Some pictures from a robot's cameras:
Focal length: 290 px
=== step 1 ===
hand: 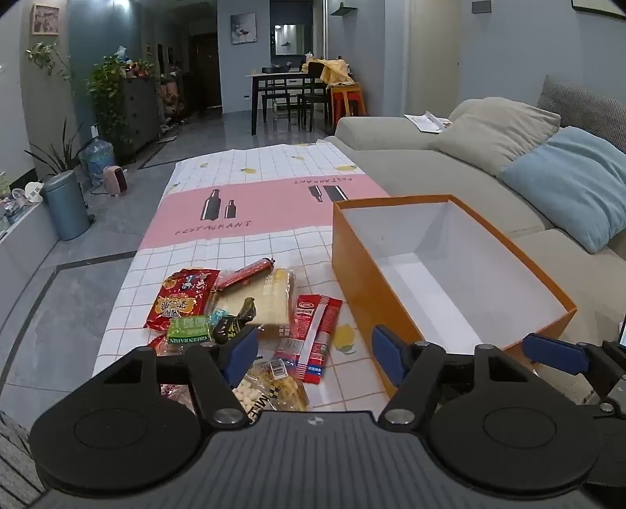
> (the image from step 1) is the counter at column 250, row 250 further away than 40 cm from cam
Yes.
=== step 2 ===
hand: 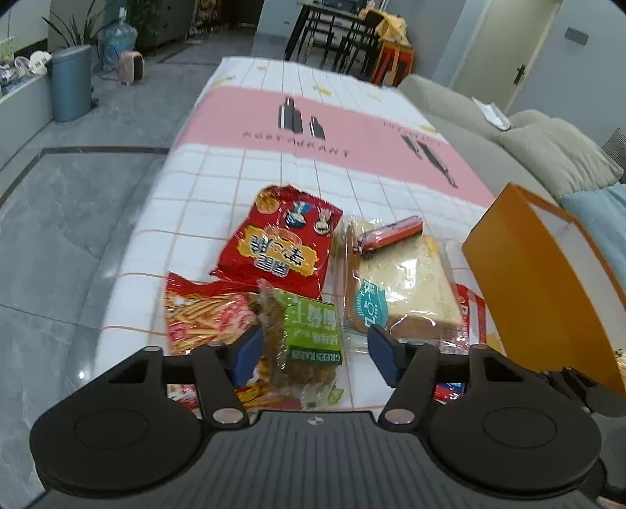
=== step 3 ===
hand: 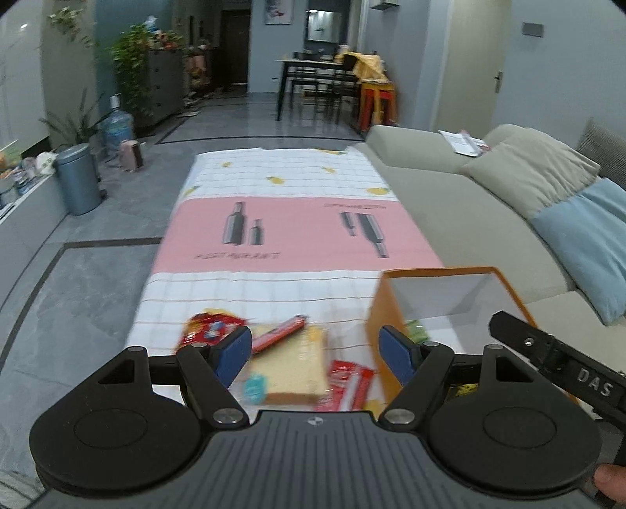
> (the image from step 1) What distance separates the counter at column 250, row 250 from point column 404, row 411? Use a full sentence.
The counter at column 250, row 250 and point column 404, row 411 are 46.8 cm apart.
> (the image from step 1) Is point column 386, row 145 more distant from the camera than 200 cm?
No.
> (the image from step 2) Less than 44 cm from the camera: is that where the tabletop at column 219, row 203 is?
Yes.
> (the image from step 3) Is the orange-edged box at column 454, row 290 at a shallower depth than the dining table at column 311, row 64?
Yes.
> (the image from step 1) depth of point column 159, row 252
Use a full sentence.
The distance between the lens and point column 159, row 252 is 50.2 cm.
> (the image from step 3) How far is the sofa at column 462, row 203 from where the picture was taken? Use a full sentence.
The camera is separated from the sofa at column 462, row 203 by 81.1 cm.
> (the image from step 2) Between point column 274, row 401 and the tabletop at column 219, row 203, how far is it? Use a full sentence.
Point column 274, row 401 lies at a distance from the tabletop at column 219, row 203 of about 20.0 cm.
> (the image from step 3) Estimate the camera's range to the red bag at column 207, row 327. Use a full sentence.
The range from the camera to the red bag at column 207, row 327 is 37.8 cm.
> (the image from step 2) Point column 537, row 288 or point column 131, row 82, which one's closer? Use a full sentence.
The nearer to the camera, of point column 131, row 82 and point column 537, row 288, is point column 537, row 288.
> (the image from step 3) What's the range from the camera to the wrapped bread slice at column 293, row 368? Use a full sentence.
The estimated depth of the wrapped bread slice at column 293, row 368 from the camera is 34.4 cm.
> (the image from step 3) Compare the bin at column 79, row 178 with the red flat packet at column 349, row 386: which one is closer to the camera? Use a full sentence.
Between the red flat packet at column 349, row 386 and the bin at column 79, row 178, the nearer to the camera turns out to be the red flat packet.
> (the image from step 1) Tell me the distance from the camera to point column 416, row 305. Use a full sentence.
The distance from the camera to point column 416, row 305 is 39.7 cm.
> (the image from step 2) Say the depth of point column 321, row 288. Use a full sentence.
By my estimate, point column 321, row 288 is 22.5 cm from the camera.
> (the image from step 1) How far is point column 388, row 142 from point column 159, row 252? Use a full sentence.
Going straight from point column 388, row 142 to point column 159, row 252 covers 98.9 cm.
